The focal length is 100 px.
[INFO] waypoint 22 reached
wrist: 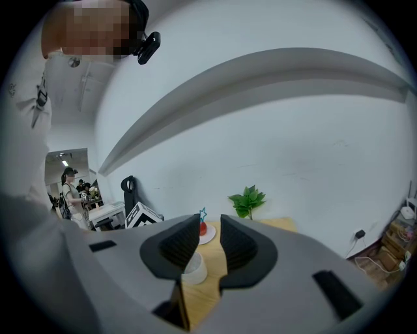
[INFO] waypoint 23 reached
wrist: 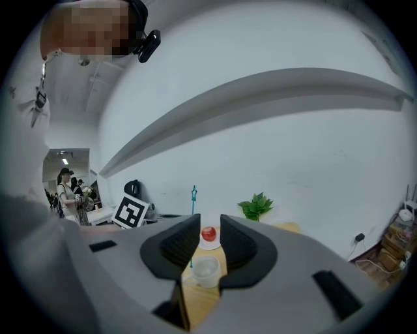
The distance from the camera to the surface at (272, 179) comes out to 46.7 centimeters.
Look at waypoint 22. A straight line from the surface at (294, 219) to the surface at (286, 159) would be 33.2 centimeters long.
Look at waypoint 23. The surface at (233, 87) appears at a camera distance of 39.4 centimeters.
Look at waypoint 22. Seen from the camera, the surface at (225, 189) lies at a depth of 53.6 centimeters.
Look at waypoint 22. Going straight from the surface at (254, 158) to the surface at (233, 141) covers 13.6 centimeters.
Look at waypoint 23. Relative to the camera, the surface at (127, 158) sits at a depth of 106.3 centimeters.
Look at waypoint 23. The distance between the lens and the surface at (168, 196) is 77.5 centimeters.
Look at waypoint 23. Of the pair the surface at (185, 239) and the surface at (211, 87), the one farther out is the surface at (211, 87).
